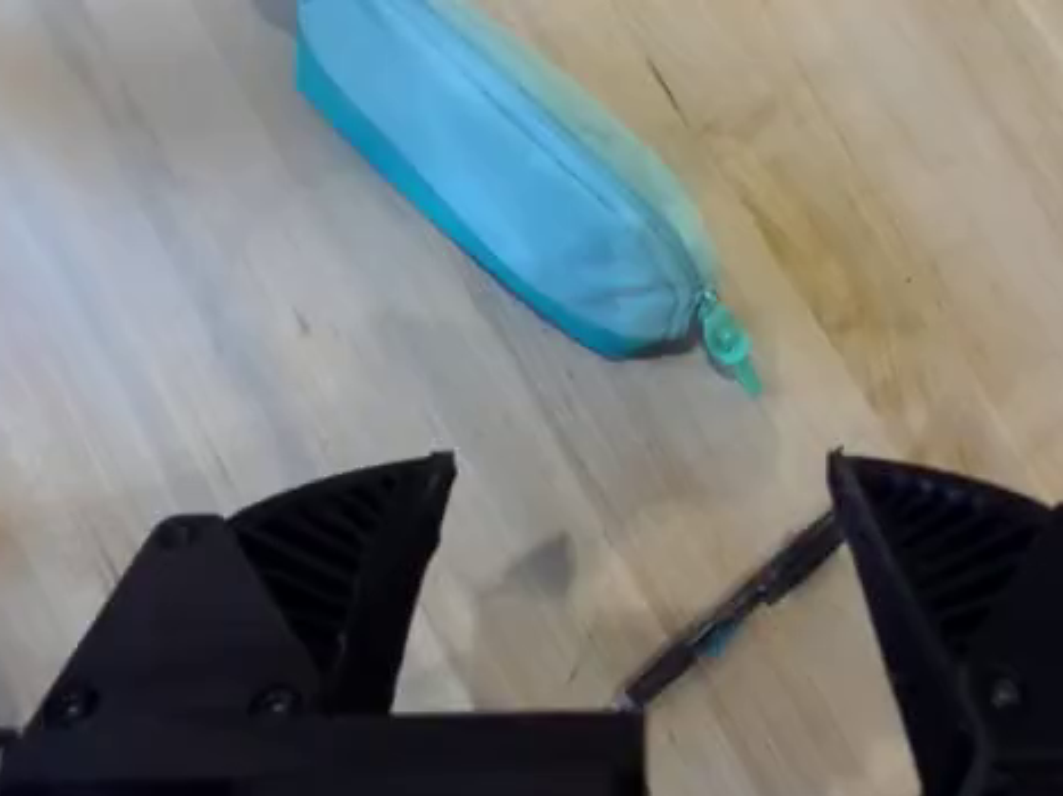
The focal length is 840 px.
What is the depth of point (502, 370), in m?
0.395
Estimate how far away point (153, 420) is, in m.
0.386
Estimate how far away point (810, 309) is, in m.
0.405
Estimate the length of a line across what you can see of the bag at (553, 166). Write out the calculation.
True size ≈ 8.9 cm
Opposite edges: (472, 259), (603, 110)
Size in pixels = √((603 - 472)² + (259 - 110)²) = 198 px
